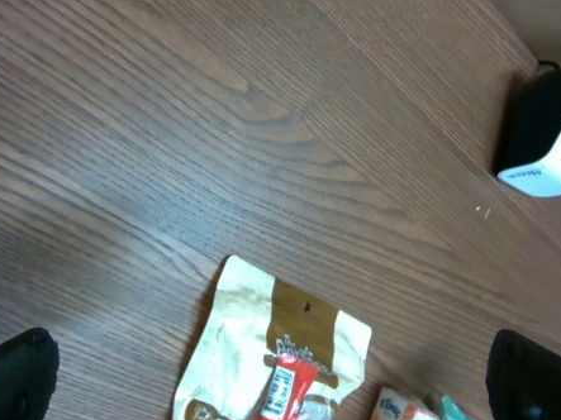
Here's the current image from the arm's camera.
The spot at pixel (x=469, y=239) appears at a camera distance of 42 centimetres.
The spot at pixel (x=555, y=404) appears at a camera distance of 7 centimetres.
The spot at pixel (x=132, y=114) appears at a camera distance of 25 centimetres.
